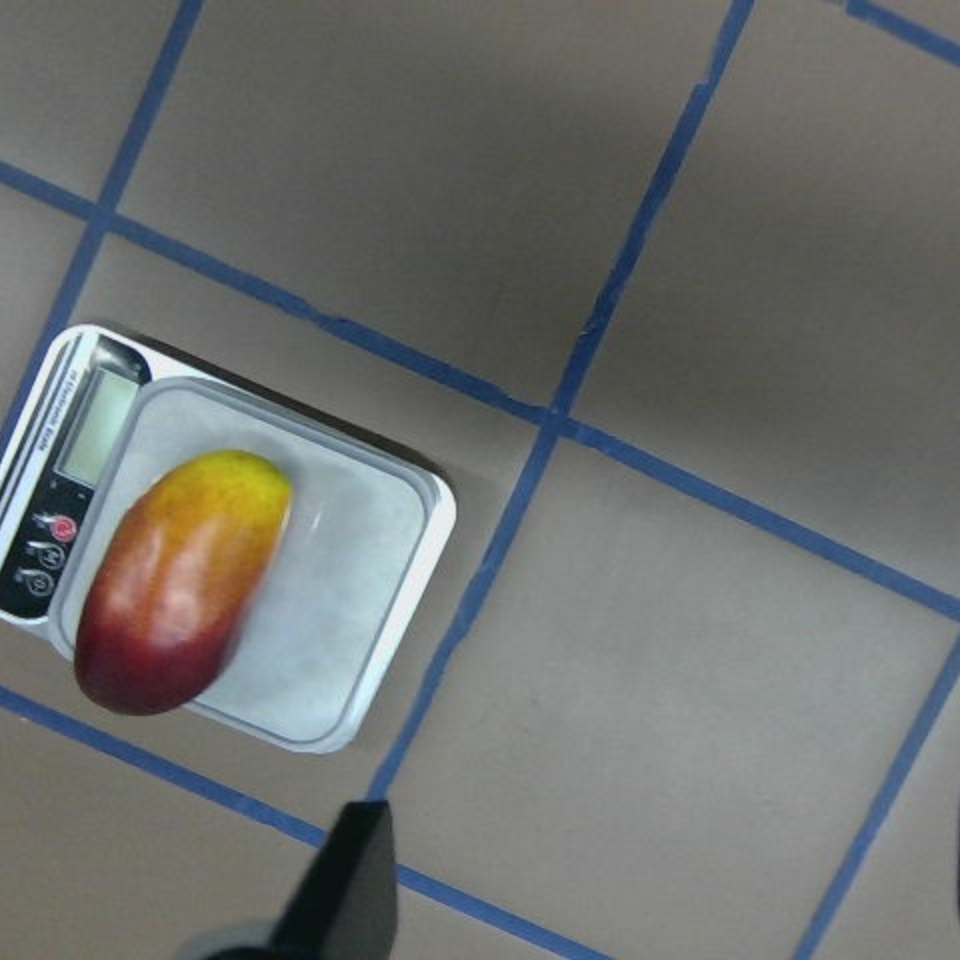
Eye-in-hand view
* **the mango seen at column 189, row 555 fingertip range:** 30.1 cm
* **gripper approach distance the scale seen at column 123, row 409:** 28.3 cm
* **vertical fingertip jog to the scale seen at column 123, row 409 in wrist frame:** up by 6.3 cm
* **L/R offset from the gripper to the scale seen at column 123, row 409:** left by 23.6 cm
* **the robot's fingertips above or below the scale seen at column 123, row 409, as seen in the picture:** below
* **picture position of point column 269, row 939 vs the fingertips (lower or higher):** lower
